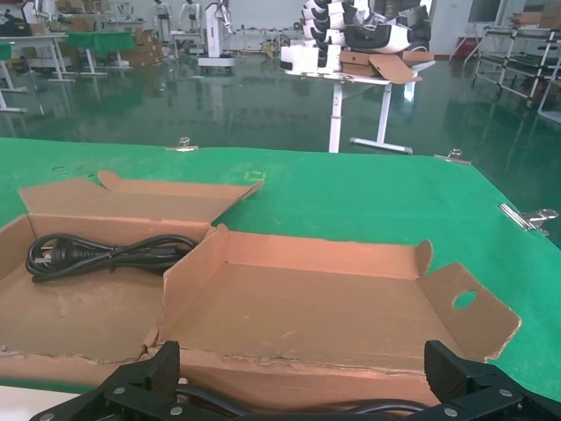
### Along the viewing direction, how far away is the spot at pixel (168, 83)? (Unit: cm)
The camera is 453.4 centimetres from the spot at pixel (168, 83).

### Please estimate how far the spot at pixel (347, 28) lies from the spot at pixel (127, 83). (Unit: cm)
Best guess: 376.8 centimetres.

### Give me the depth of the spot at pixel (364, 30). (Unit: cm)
It's 164.1 centimetres away.

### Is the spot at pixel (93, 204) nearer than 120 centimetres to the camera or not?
yes

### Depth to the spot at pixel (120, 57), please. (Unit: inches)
Maybe 191.9 inches.

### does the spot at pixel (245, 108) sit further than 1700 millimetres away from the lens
yes

